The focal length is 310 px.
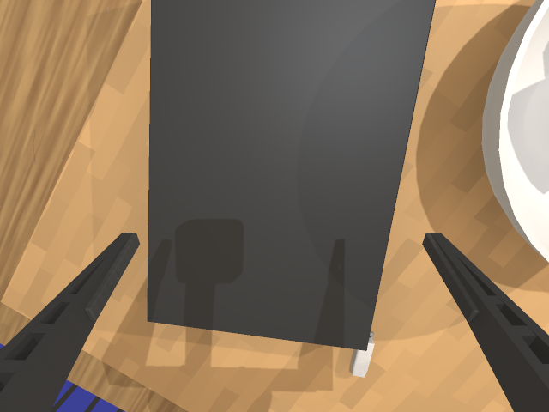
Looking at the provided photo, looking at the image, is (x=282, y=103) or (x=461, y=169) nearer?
(x=282, y=103)

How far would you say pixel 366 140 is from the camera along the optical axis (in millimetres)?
182

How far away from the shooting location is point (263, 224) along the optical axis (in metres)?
0.198

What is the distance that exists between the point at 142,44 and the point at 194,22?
1.96 inches

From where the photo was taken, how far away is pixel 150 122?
18.8cm

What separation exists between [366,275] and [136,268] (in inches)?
6.63

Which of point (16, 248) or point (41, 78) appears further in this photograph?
point (16, 248)

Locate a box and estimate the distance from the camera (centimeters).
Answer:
(278, 161), 18.8 centimeters

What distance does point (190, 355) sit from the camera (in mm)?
253

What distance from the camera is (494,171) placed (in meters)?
0.147

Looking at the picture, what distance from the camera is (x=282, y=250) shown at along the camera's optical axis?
0.658 feet

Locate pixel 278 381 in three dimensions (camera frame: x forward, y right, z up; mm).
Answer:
(253, 3, -142)

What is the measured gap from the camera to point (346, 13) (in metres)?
0.168

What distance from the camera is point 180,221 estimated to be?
20.1 centimetres

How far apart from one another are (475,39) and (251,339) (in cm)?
25.5

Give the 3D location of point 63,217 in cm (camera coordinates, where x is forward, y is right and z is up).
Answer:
(23.4, -15.8, -0.9)

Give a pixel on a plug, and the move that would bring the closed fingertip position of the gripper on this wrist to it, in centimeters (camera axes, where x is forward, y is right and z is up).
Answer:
(362, 359), offset (13.2, 6.4, -10.4)

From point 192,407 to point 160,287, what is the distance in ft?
0.414

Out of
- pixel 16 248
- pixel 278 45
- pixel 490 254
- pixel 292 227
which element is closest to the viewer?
pixel 278 45
